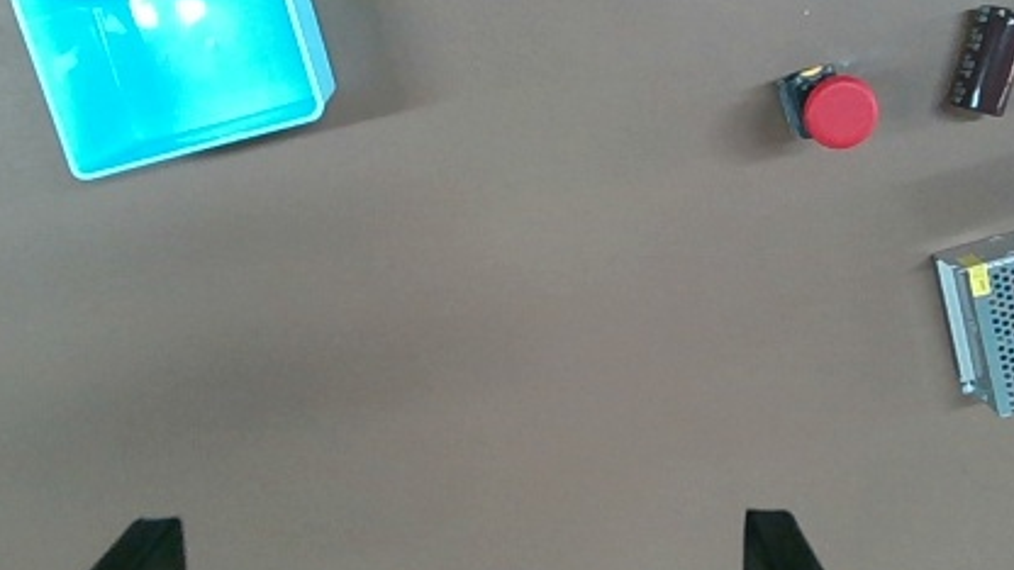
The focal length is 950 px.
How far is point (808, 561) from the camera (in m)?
0.13
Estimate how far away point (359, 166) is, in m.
0.58
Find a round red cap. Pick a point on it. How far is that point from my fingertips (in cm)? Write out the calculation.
Where the fingertips would meet: pixel (469, 535), depth ≈ 16.4 cm
Round red cap: pixel (844, 105), depth ≈ 49.7 cm
Forward = object depth - fingertip depth = 49.7 - 16.4 = 33.3 cm
Right of the fingertips ≈ 17.6 cm
Down from the fingertips ≈ -10.1 cm
Total distance = √(forward² + right² + down²) = √(33.3² + 17.6² + (-10.1)²) = 39.0 cm
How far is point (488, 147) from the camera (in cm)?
57.7
